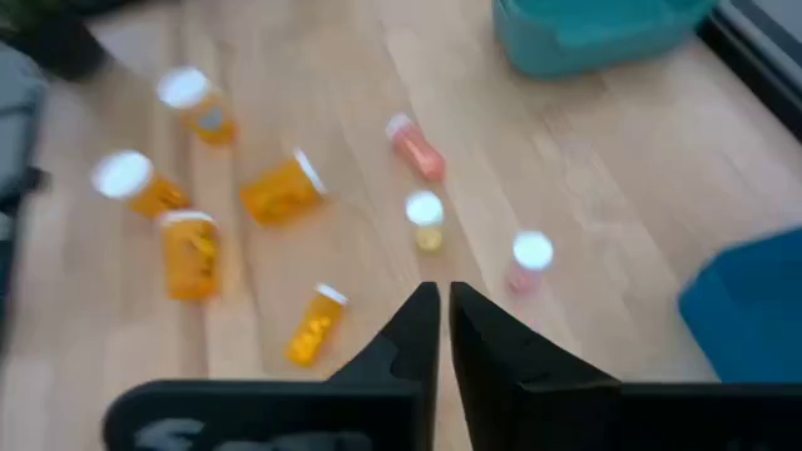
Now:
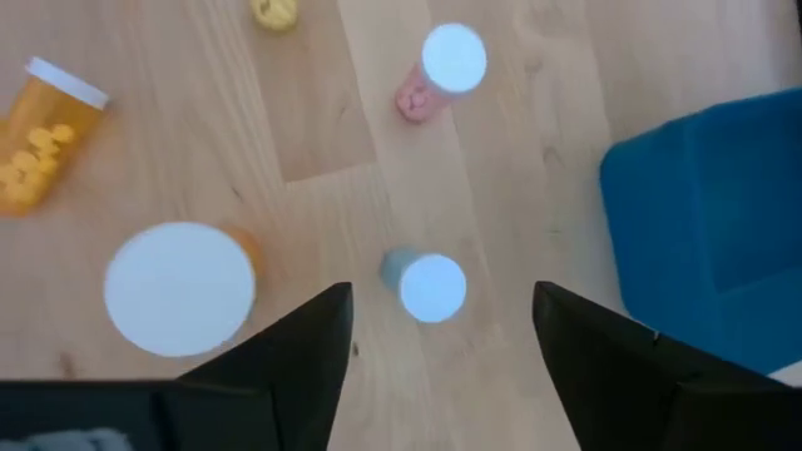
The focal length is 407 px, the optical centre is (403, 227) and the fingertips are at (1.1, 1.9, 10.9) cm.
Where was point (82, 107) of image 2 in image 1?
[336, 305]
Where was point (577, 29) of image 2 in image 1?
[624, 212]
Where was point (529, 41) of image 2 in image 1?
[591, 228]
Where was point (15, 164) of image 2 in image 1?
[303, 340]
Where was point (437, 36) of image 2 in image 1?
[520, 242]
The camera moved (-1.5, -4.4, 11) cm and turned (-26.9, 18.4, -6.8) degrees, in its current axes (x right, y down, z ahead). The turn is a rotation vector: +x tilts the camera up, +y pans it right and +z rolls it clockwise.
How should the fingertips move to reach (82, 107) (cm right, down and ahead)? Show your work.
In image 1: (336, 305)
Lens distortion: small
Without the rotation = (336, 305) rotated by (26.9, -18.4, 6.8) degrees = (184, 87)
Shift in x = 184 - 82 = 102 px
Pixels from centre = 184 - 403 = -219 px
Depth = (focal length * move right - pixels from centre * move ahead) / shift = (407 * (-1.5) - (-219) * 11) / 102 = (-610.5 - (-2409)) / 102 = 1798.5 / 102 = 17.6 cm
Right of the camera ≈ -14.1 cm
Down from the camera ≈ -5.3 cm
From the fingertips = (right, down, depth) - fingertips = (-14.1, -5.3, 17.6) - (1.1, 1.9, 10.9) = (-15.2, -7.2, 6.7) cm
Between the fingers? no
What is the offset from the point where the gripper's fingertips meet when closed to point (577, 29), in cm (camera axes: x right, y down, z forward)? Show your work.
In image 1: (624, 212)
Lens distortion: small
Without the rotation = (624, 212) rotated by (26.9, -18.4, 6.8) degrees = (501, 35)
Shift in x = 501 - 577 = -76 px
Pixels from centre = 501 - 403 = 98 px
Depth = (focal length * move right - pixels from centre * move ahead) / shift = (407 * (-1.5) - 98 * 11) / (-76) = (-610.5 - 1078) / (-76) = -1688.5 / (-76) = 22.2 cm
Right of the camera = (x - centre x) * depth / focal length = (577 - 403) * 22.2 / 407 = 9.5 cm
Down from the camera = (y - centre y) * depth / focal length = (29 - 227) * 22.2 / 407 = -10.8 cm
From the fingertips = (right, down, depth) - fingertips = (9.5, -10.8, 22.2) - (1.1, 1.9, 10.9) = (8.4, -12.7, 11.3) cm
Between the fingers? no
